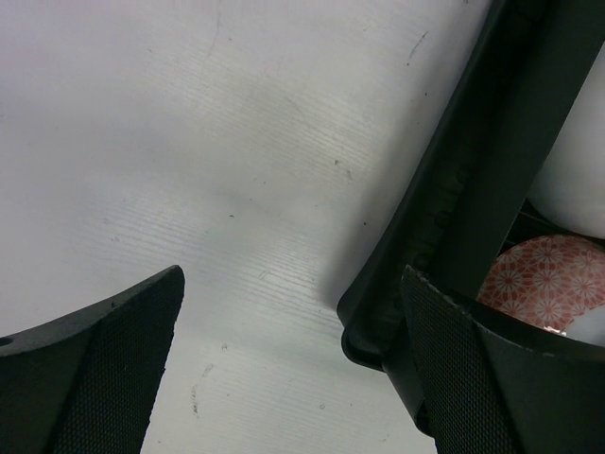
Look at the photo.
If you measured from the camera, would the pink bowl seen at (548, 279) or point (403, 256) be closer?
The pink bowl seen at (548, 279).
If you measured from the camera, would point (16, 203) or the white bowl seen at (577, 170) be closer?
The white bowl seen at (577, 170).
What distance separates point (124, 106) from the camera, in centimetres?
22.2 cm.
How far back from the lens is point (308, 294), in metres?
0.266 m.
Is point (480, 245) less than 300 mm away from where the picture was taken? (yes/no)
Yes.
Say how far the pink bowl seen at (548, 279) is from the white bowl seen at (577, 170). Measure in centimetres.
5.6 cm.
